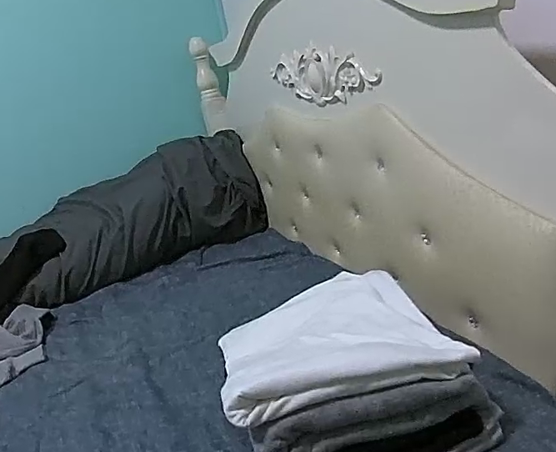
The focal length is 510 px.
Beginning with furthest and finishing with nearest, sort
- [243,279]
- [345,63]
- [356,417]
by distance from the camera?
[243,279], [345,63], [356,417]

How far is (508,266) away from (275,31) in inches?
26.16

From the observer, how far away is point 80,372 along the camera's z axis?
900 mm

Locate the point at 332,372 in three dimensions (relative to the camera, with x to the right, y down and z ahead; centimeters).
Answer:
(4.9, 13.0, 44.4)

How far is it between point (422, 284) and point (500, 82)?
13.81 inches

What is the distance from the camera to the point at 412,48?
65.4 cm

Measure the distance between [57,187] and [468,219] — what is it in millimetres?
1225

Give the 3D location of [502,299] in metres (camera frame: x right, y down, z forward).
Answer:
(0.286, 0.081, 0.608)

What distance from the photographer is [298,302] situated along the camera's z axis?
697 mm

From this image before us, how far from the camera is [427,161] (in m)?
0.69

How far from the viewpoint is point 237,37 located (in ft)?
3.80

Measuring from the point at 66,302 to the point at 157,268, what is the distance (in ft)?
0.82

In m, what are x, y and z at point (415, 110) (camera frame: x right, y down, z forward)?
(0.189, -0.169, 0.694)

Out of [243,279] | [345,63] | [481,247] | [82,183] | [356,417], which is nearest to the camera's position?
[356,417]

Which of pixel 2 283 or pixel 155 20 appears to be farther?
pixel 155 20

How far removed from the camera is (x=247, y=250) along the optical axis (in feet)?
4.04

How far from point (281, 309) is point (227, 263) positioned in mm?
518

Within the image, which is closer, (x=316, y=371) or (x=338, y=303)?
(x=316, y=371)

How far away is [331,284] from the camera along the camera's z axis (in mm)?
703

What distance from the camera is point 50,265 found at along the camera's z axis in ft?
3.93

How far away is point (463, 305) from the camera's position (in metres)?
0.69

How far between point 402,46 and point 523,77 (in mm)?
212

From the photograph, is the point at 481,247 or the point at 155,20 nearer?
the point at 481,247
